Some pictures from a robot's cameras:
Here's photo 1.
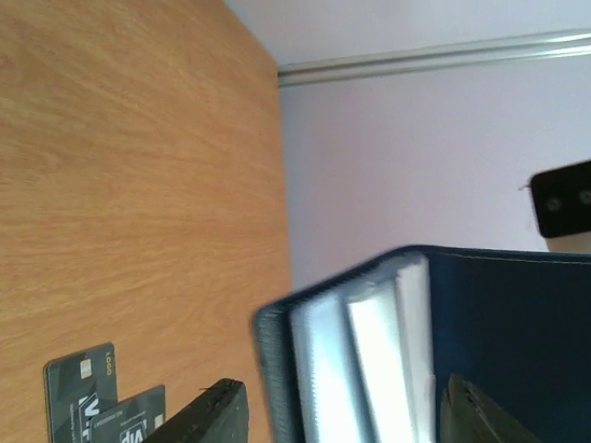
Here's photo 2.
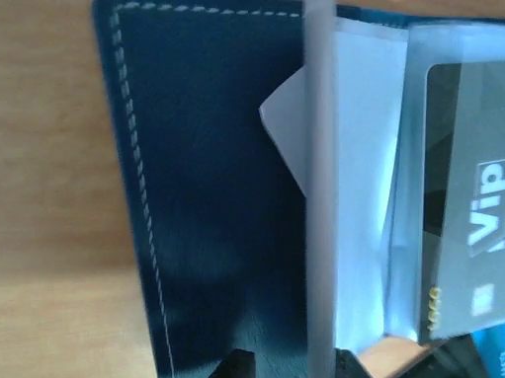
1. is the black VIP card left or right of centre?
Right
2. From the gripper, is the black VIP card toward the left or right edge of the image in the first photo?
Left
